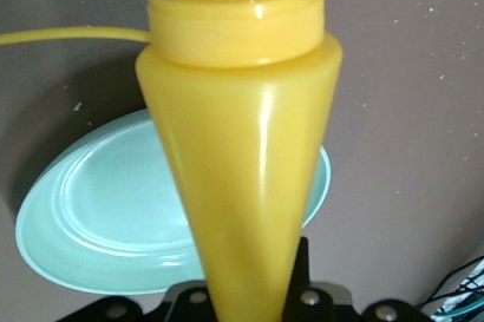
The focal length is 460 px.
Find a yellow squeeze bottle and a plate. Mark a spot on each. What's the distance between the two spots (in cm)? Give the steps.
Yellow squeeze bottle: pixel (239, 66), depth ~ 8.6 cm
Plate: pixel (102, 222), depth ~ 30.2 cm
Gap in the image plane ~ 14.9 cm
Depth gap = 30.2 - 8.6 = 21.6 cm
Distance = sqrt(gap in the image plane**2 + depth gap**2) = sqrt(14.9**2 + 21.6**2) = 26.2 cm
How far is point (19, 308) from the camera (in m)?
0.351
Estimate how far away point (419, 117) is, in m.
0.362
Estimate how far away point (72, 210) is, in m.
0.281
